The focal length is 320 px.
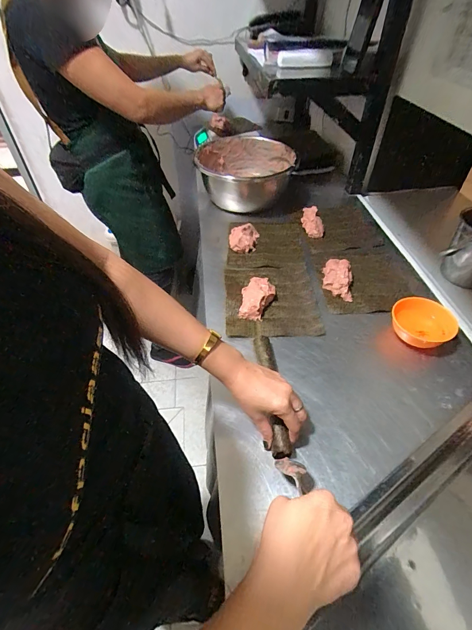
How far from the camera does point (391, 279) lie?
0.726m

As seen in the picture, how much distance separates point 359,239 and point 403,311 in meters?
0.284

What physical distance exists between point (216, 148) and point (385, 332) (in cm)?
78.8

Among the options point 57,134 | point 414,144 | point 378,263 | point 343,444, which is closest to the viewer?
point 343,444

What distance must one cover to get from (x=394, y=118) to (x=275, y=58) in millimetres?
380

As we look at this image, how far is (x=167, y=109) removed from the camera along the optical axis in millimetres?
991

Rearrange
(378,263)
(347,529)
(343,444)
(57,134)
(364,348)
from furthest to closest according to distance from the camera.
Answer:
1. (57,134)
2. (378,263)
3. (364,348)
4. (343,444)
5. (347,529)

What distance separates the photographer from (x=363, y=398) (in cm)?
52.4

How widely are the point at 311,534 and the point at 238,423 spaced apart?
23.6 centimetres

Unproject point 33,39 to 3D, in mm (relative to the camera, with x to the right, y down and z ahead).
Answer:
(-520, -705, 818)

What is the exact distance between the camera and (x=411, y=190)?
1.004 metres

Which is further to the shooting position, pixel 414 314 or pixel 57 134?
pixel 57 134

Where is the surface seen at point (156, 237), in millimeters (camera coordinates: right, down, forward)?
(-299, -292, 1201)

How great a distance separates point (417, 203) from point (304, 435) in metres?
0.916

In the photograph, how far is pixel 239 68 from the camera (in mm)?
1432

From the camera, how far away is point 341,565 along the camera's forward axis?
260mm

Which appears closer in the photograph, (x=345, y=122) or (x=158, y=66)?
(x=345, y=122)

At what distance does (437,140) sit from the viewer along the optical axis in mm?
811

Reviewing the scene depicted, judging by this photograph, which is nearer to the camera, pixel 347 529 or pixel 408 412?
pixel 347 529

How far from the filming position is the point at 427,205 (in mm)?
1028

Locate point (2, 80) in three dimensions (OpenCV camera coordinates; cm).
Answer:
(-63.6, -64.0, 87.2)

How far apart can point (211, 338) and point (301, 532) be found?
0.769 feet

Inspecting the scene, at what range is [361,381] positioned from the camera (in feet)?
1.794
